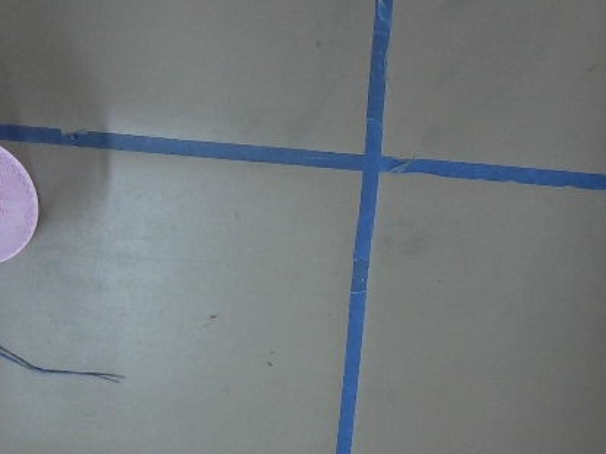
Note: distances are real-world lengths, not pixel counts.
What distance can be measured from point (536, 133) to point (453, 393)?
0.179 meters

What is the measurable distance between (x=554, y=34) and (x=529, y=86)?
0.033m

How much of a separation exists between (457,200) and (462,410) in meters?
0.145

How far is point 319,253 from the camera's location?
430 mm

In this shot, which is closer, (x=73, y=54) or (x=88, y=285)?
(x=73, y=54)

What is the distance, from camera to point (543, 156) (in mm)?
401

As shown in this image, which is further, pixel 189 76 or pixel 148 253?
pixel 148 253

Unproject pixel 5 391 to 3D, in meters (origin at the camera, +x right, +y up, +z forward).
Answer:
(-0.201, -0.112, 0.475)

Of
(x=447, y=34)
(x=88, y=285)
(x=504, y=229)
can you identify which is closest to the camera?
(x=447, y=34)

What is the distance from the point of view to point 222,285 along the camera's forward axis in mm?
441

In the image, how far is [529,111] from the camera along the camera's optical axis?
0.396m

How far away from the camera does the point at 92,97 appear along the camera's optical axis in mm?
418

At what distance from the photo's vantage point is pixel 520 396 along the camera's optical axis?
1.450 ft

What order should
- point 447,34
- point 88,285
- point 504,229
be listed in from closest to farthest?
1. point 447,34
2. point 504,229
3. point 88,285

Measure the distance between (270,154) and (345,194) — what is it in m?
0.052

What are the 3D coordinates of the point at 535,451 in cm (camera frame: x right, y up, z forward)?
(15.9, -15.4, 45.1)

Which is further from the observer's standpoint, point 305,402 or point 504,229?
point 305,402

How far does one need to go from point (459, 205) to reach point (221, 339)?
17.8 centimetres

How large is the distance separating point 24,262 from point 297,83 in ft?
0.691

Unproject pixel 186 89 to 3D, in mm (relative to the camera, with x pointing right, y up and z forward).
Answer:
(-70, 82, 412)

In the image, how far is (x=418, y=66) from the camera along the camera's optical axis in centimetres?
39.5

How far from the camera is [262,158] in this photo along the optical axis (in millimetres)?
418

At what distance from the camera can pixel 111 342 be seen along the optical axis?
45.8cm
